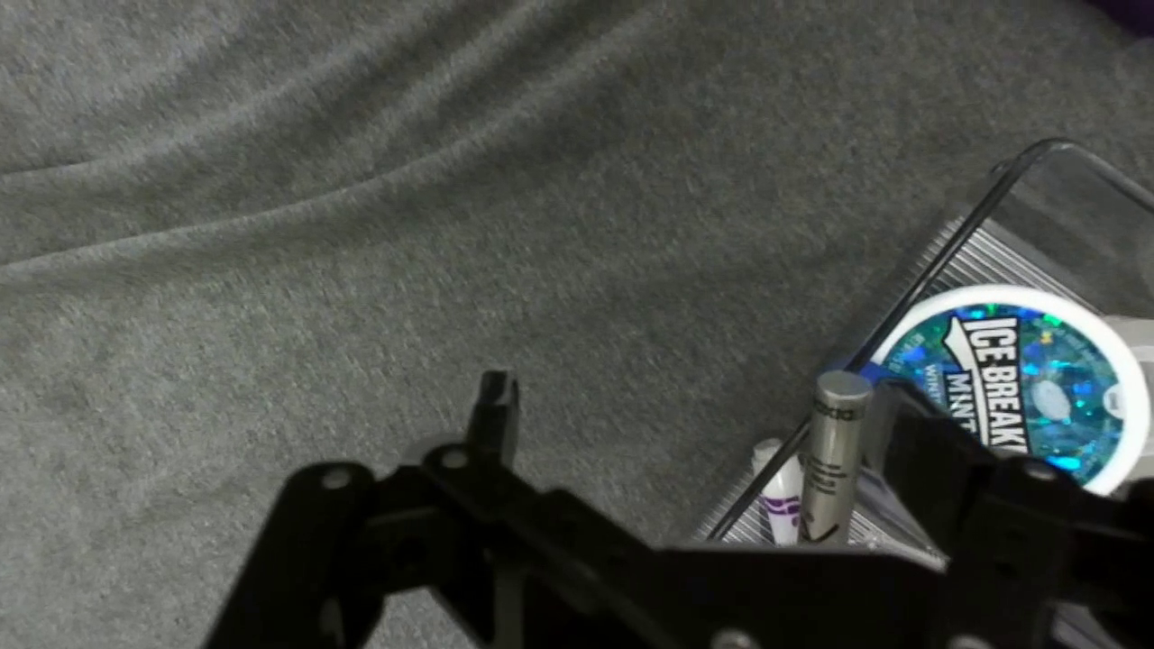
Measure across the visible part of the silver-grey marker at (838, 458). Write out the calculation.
Real span ≈ 1.5 cm
Edges: (807, 453), (860, 462)
Apparent span = √((860 − 807)² + (462 − 453)²) = 54 px
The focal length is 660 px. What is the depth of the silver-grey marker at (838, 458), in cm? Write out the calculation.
Distance = focal length × real span / apparent span = 660 × 1.5 / 54 = 18.3 cm
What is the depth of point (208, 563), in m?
0.301
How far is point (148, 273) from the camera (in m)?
0.287
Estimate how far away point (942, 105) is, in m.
0.239
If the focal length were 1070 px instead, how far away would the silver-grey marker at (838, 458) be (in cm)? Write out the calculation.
Distance = focal length × real span / apparent span = 1070 × 1.5 / 54 = 29.7 cm
